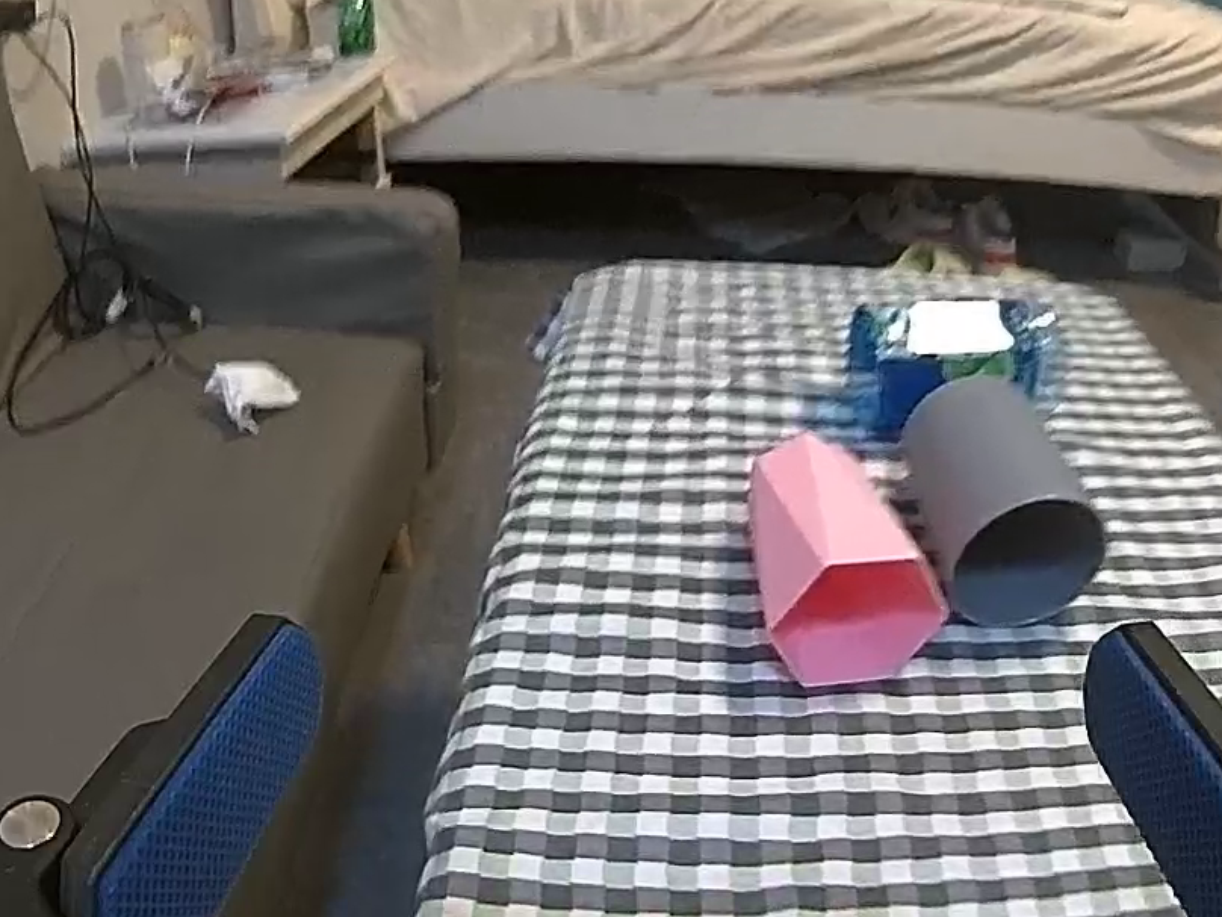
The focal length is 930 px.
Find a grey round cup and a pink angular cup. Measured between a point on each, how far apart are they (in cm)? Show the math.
Grey round cup: pixel (982, 510), depth ≈ 33.9 cm
Pink angular cup: pixel (849, 592), depth ≈ 32.5 cm
Gap across the image ≈ 6.0 cm
Depth gap = 33.9 - 32.5 = 1.4 cm
Straight-line distance = √(gap across the image² + depth gap²) = √(6.0² + 1.4²) = 6.2 cm
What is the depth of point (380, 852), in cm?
73.7
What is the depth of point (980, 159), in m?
1.70
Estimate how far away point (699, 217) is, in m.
2.04
